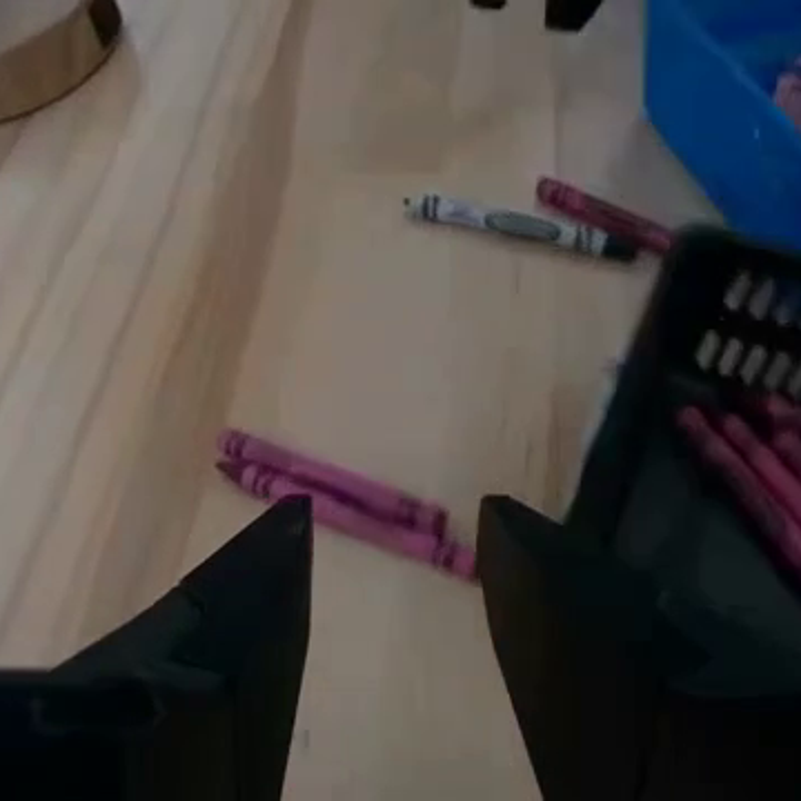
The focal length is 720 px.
**gripper axis vs the grey crayon @ 499,219: inside 0.03 meters? Answer yes or no.**
no

**how far do I still have to push forward to be even with the pink crayon @ 601,219**
0.189 meters

**Does the pink crayon @ 601,219 lie on the left-hand or right-hand side of the gripper?**
right

**need the TCP aimed at the pink crayon @ 601,219, camera frame up or down?**
up

**How far does the hand need to go straight ahead to be even with the grey crayon @ 499,219?**
0.193 meters

